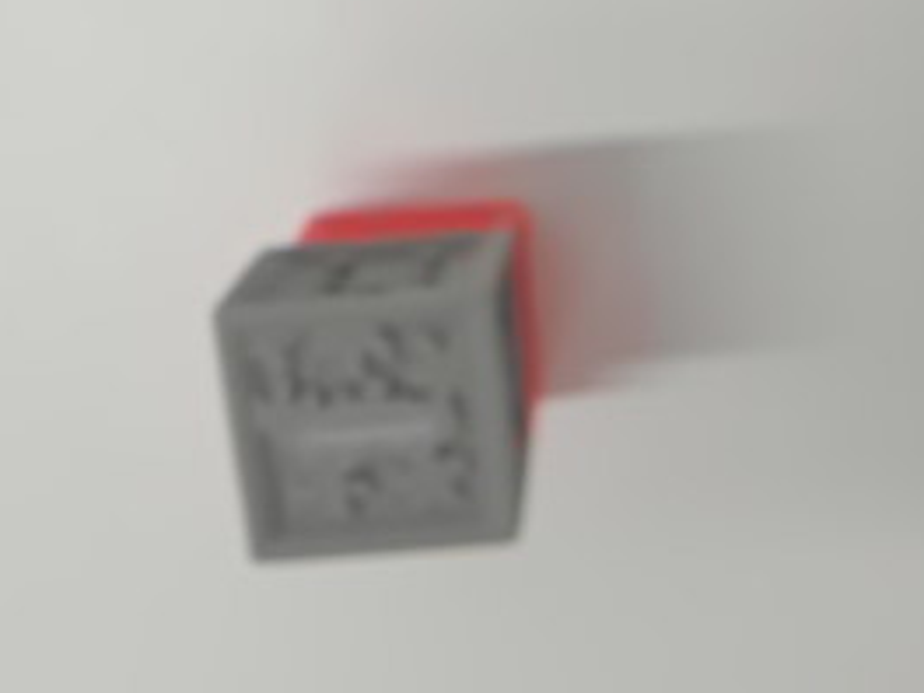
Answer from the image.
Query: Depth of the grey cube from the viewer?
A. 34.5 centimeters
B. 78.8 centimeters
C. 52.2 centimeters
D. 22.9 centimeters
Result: A
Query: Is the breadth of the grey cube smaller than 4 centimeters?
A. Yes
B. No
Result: B
